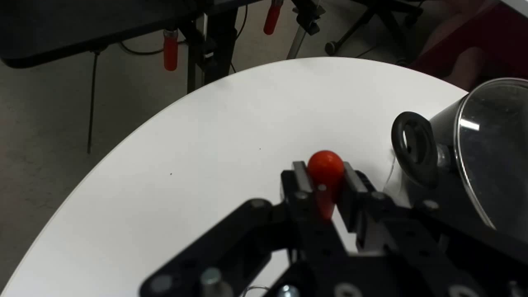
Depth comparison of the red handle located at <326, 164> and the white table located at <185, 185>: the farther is the white table.
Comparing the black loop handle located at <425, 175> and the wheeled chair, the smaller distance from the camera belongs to the black loop handle.
